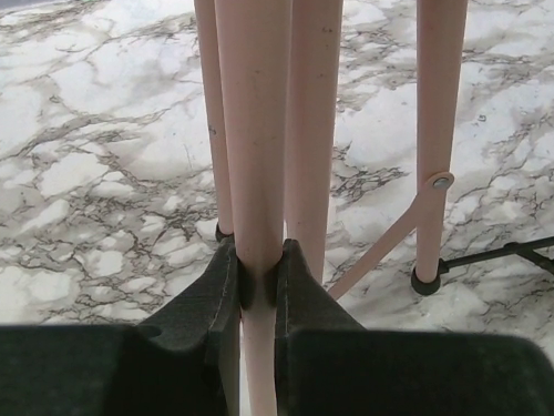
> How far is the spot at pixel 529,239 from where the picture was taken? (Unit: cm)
about 34.4 centimeters
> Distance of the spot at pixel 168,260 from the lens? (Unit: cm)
about 34.1 centimeters
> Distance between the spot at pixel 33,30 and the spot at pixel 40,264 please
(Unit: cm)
about 29.2 centimeters
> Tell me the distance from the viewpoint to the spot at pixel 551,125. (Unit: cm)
about 40.0 centimeters
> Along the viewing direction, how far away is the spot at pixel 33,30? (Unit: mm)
about 478 millimeters
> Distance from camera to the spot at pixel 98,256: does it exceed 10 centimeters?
yes
